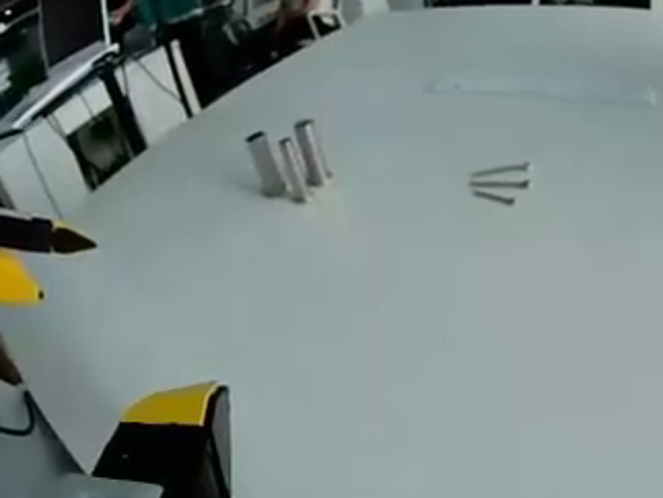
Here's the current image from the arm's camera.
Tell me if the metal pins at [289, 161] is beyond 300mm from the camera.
Yes.
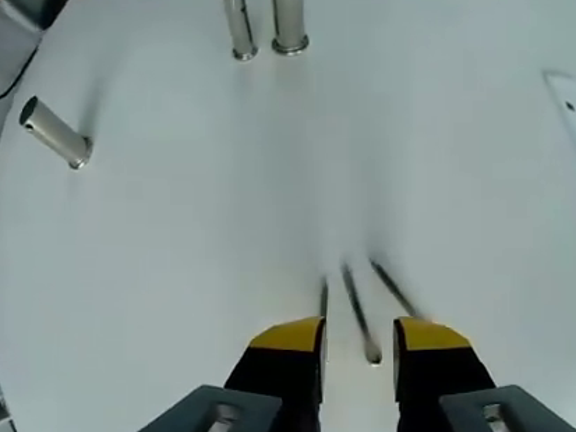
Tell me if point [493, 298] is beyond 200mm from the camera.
No.
